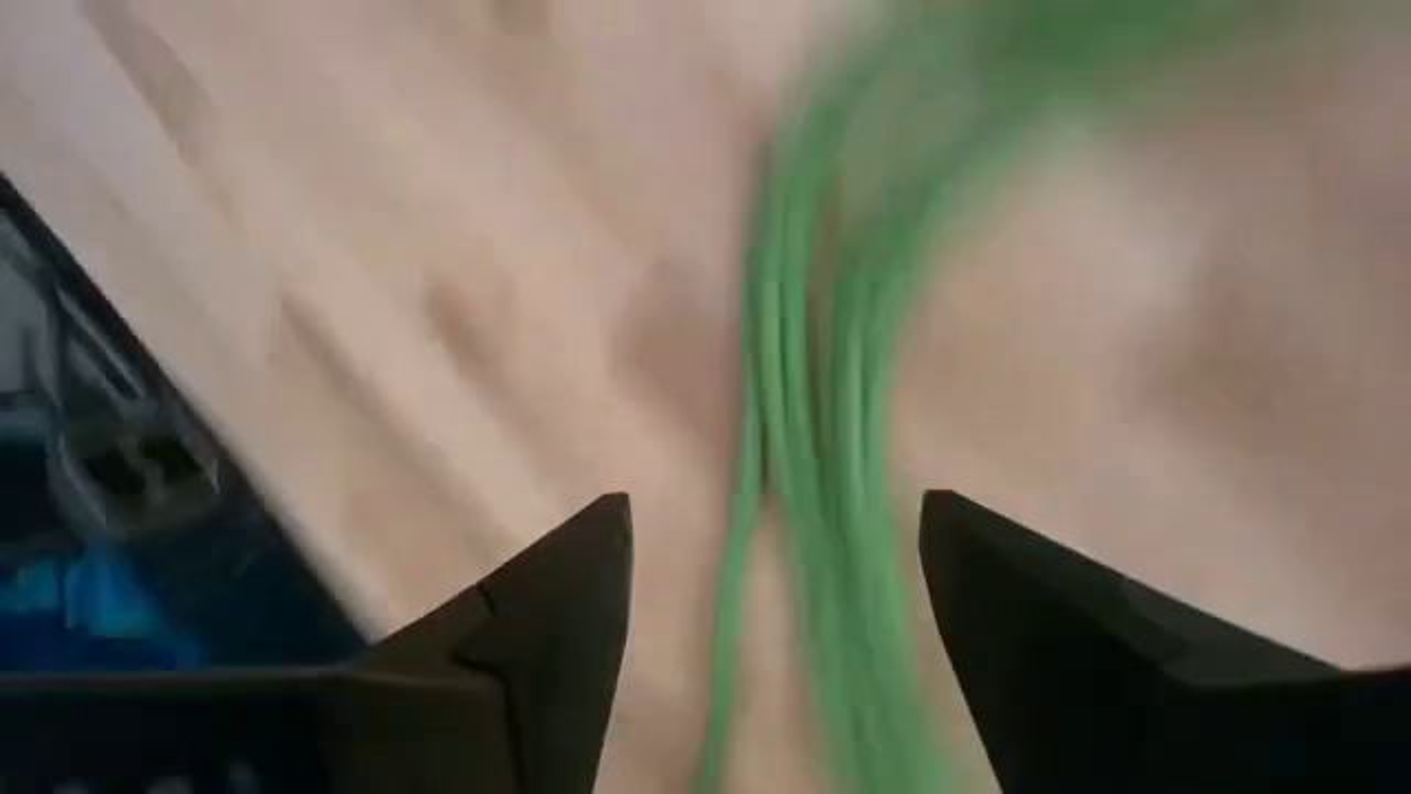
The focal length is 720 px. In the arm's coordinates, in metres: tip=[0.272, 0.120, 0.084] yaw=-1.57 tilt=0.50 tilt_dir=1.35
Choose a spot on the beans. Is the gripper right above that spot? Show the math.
Beans: at (856, 358)
Where the gripper would land: (928, 389)
Offset right in the picture ≈ -0.019 m
Offset up in the picture ≈ 0.007 m
Picture right, in the arm's axes = (cos(yaw), sin(yaw)) = (cos(-1.57), sin(-1.57)) = (0.001, -1.000)
Picture up, in the arm's axes = (-sin(yaw), cos(yaw)) = (1.000, 0.001)
Move = offset right × picture right + offset up × picture up = -0.019 × (0.001, -1.000) + 0.007 × (1.000, 0.001) = (0.007, 0.019) m
New position = tip + move = (0.272, 0.120) + (0.007, 0.019) = (0.279, 0.139) m
Distance to move = √(0.007² + 0.019²) = 0.02025 m
Lined up (within 0.02 m)? 0.02025 ≥ 0.02, so no
